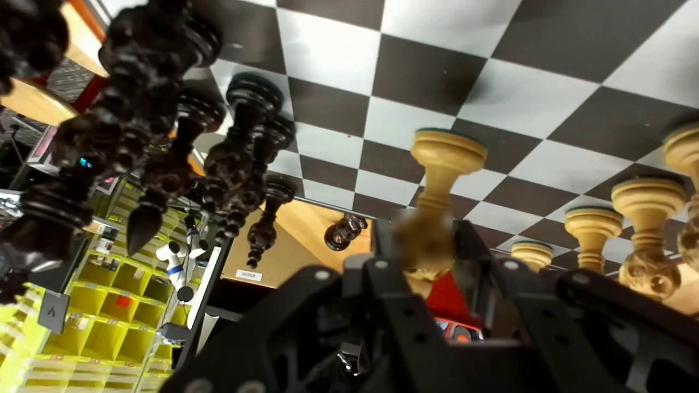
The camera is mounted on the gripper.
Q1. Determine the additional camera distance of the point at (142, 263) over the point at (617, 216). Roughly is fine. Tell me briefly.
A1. Around 95 inches deeper.

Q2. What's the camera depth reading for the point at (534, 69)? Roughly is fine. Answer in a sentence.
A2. The depth is 6 inches.

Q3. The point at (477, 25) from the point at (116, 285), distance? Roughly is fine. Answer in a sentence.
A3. It's about 113 inches.

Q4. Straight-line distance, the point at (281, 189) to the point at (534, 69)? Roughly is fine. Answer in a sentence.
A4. That's roughly 8 inches.

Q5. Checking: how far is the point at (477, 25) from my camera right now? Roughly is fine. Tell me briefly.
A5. Approximately 5 inches.

